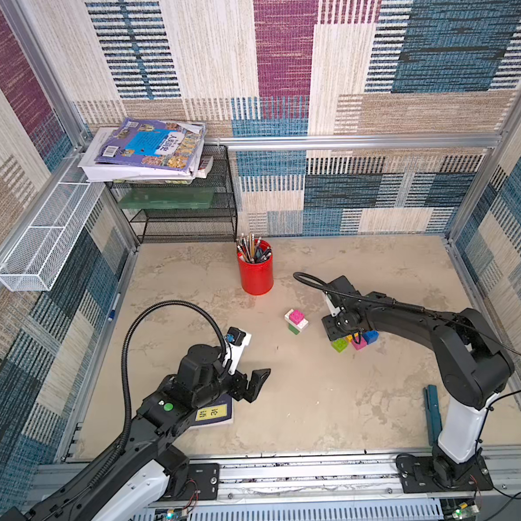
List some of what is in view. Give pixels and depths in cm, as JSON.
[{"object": "green tray on shelf", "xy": [132, 197], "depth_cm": 102.6}, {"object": "stack of books", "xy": [138, 150], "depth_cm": 81.3}, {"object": "black wire shelf", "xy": [205, 181], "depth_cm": 85.7}, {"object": "red pencil cup", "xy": [256, 279], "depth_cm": 103.9}, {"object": "dark blue notebook", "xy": [219, 411], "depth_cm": 83.1}, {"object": "white wire basket", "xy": [37, 260], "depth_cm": 72.0}]
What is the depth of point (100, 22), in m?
0.736
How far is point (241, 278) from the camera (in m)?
1.064
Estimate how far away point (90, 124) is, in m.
0.922
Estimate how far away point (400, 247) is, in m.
1.216
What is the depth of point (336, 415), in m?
0.846
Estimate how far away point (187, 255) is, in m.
1.191
